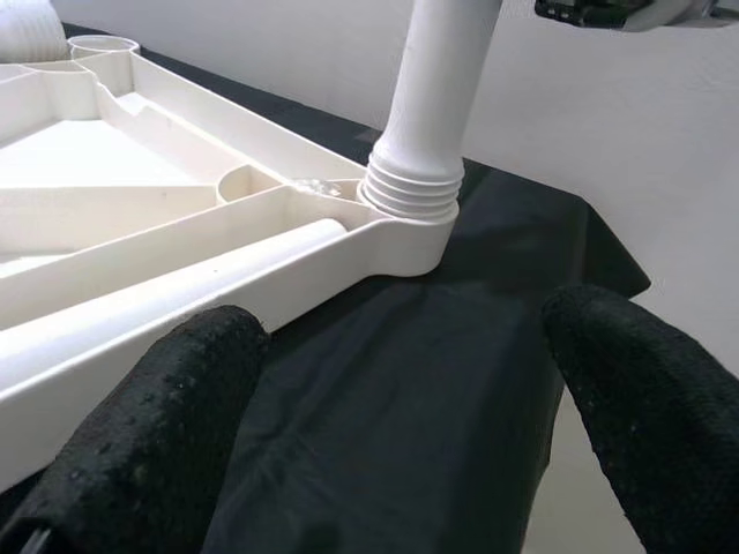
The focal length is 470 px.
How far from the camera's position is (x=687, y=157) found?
417mm

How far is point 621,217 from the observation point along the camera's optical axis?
0.466 meters

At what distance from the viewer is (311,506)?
0.581ft

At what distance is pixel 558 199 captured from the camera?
0.473 metres

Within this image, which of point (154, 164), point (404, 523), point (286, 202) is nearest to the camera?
point (404, 523)

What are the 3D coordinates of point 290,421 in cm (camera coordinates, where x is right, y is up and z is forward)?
(-3.6, -6.3, 20.5)

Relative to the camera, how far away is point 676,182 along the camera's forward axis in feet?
1.412

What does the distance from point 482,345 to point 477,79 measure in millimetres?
152

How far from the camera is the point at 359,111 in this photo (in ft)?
1.800

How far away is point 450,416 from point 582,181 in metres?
0.341

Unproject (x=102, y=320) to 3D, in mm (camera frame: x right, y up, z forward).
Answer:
(-102, -16, 176)

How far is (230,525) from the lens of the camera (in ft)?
0.544

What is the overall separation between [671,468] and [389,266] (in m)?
0.234

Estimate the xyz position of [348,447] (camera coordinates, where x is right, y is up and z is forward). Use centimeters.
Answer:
(-1.0, -7.2, 20.0)

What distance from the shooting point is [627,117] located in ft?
1.386

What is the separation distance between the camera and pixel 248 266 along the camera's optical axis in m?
0.224

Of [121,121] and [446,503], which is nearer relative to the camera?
[446,503]

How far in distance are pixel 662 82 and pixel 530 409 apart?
33.4 cm

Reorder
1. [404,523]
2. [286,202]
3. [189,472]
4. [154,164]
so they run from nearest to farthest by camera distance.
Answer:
[189,472]
[404,523]
[286,202]
[154,164]

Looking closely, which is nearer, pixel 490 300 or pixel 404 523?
pixel 404 523

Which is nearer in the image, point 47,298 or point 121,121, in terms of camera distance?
point 47,298

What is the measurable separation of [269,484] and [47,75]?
1.258ft
